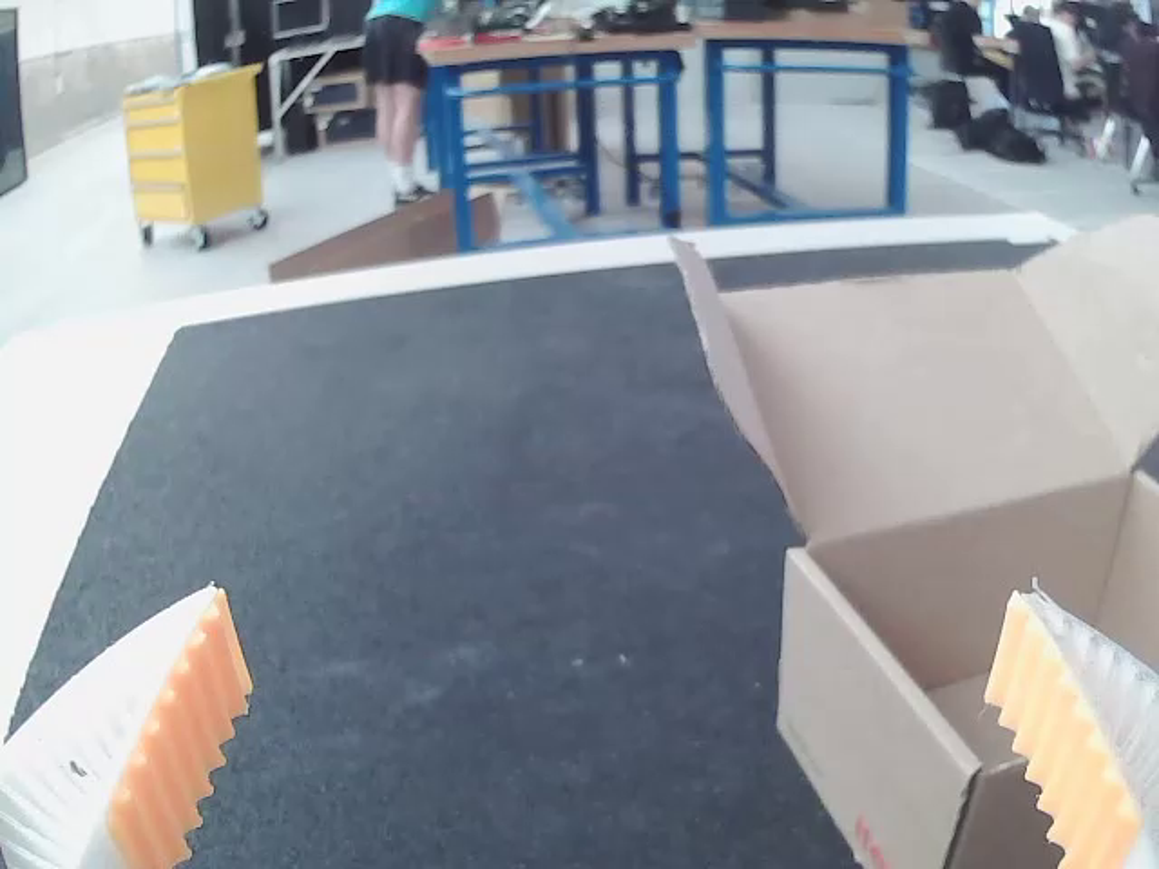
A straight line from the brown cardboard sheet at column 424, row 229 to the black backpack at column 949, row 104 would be 4.834 m long.
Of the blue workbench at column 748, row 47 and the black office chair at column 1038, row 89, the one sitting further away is the black office chair.
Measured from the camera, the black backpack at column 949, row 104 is 6.450 m away.
